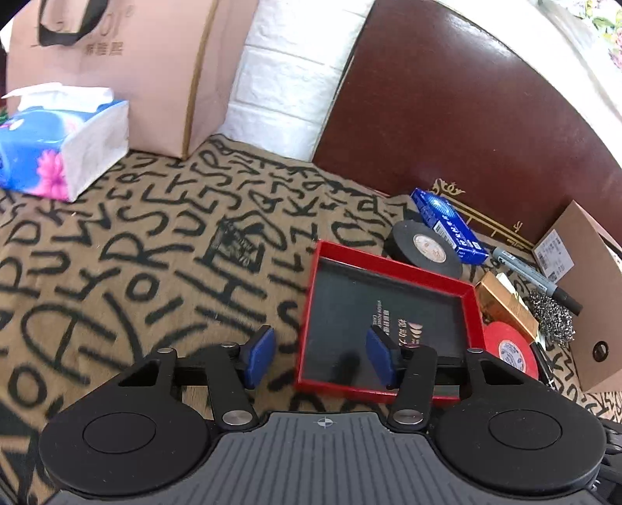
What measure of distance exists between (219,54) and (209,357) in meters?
0.264

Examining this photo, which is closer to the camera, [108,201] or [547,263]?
[108,201]

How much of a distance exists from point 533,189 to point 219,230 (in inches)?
16.30

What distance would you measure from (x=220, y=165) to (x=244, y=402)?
24.3 centimetres

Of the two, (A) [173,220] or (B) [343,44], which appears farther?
(B) [343,44]

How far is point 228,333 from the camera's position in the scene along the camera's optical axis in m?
0.153

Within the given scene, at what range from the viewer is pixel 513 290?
26.5cm

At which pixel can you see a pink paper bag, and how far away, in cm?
(128,70), 17.0 cm

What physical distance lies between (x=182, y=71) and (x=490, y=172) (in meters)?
0.374

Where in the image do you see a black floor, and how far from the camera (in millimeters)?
(343, 310), 185 millimeters

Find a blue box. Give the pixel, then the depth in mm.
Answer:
(449, 223), 299 mm

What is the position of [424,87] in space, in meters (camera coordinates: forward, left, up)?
(0.272, -0.116, 0.201)

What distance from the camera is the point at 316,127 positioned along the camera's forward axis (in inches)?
12.86

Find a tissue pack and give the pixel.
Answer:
(58, 148)

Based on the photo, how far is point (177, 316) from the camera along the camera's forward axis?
0.146 meters

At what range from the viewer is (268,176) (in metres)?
0.276

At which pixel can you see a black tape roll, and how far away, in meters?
[426, 247], 0.251 meters

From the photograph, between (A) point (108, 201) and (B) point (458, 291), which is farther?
(B) point (458, 291)

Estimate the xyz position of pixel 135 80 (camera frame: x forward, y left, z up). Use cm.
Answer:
(17.9, 16.7, 16.4)

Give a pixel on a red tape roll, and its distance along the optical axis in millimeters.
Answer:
(511, 348), 198 millimeters

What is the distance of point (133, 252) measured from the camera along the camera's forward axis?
0.160 metres

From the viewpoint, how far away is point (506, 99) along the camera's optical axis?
25.8cm

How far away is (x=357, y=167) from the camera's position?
13.75 inches
